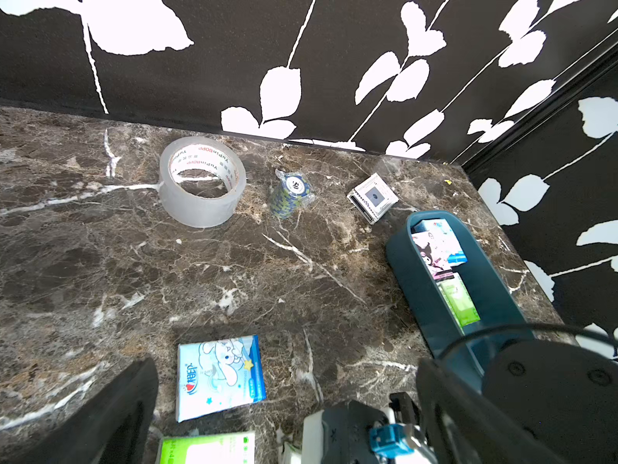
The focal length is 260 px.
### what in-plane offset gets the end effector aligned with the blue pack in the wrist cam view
Left by 0.062 m, down by 0.125 m.

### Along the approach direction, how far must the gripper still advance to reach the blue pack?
0.084 m.

